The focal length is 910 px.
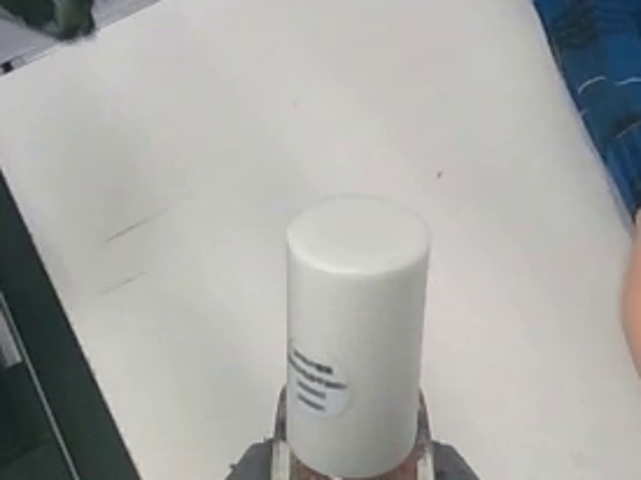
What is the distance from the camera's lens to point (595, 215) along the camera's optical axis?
0.598 m

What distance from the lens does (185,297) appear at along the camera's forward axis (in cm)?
61.6

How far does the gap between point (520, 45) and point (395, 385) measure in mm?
634

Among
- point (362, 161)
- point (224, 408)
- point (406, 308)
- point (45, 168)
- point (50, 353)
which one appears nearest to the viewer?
point (406, 308)

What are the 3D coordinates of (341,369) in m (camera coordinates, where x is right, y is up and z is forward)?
(0.002, -0.014, 0.100)

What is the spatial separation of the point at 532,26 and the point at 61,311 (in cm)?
40.5

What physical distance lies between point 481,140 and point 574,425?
22.5cm

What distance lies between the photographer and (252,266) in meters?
0.621

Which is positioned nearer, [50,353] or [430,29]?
[50,353]

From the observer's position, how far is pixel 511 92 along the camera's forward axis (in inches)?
26.47

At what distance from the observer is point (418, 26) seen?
729 mm

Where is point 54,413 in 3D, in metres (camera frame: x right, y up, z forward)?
(-0.170, -0.112, 0.581)

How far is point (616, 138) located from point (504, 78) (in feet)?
0.410

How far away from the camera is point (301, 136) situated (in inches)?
26.87

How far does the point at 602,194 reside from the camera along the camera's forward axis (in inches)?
23.89

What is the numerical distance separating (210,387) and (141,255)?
4.80 inches

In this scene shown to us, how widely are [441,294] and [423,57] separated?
0.213 m

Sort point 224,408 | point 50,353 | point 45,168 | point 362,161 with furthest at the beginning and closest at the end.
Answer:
1. point 45,168
2. point 362,161
3. point 50,353
4. point 224,408

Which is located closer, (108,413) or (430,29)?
(108,413)

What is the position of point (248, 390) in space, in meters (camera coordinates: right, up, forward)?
(-0.045, -0.095, 0.567)

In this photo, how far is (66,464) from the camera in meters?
0.558

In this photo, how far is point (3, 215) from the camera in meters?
0.688

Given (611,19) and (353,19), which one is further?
(353,19)
